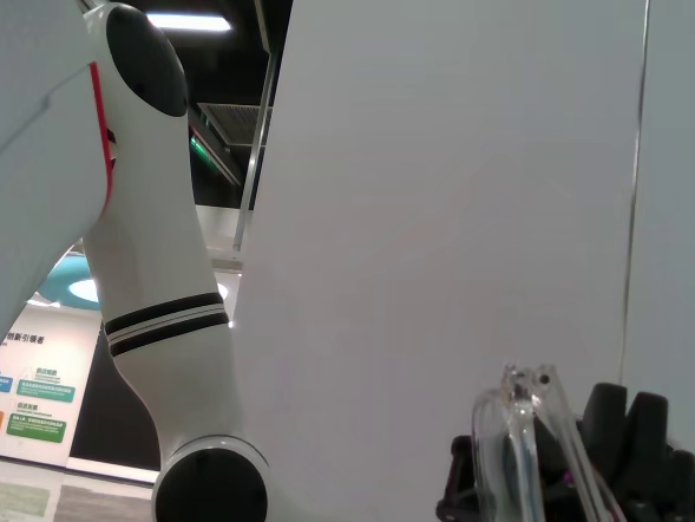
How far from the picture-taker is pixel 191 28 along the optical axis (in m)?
2.998

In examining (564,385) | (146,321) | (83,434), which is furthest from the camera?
(83,434)

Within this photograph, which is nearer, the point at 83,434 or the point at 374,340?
the point at 374,340

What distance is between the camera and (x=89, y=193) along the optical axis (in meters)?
0.344

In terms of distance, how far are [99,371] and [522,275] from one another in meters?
4.653

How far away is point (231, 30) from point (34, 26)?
2.930 meters

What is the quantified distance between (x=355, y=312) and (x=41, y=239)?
1.527 feet

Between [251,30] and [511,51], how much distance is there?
2.479 metres

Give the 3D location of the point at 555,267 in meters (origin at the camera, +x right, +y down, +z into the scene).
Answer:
(0.209, 0.007, 0.720)

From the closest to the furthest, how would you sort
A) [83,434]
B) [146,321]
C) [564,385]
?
1. [146,321]
2. [564,385]
3. [83,434]

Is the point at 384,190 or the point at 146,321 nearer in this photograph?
the point at 146,321

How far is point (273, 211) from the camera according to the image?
0.794 meters

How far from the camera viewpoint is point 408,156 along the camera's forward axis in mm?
780

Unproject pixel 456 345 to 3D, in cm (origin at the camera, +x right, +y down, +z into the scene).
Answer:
(11.0, 8.5, 72.0)

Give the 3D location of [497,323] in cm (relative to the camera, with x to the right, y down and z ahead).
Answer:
(15.1, 6.2, 71.8)

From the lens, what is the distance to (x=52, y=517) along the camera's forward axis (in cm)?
442.9

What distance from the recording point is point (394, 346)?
2.398ft

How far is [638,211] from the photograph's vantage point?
0.715 metres

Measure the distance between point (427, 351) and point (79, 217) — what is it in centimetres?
45.1

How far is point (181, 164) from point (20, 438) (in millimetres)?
5361

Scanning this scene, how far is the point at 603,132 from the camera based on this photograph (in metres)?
0.742

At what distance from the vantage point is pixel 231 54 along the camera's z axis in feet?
10.844

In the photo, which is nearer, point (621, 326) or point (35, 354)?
point (621, 326)
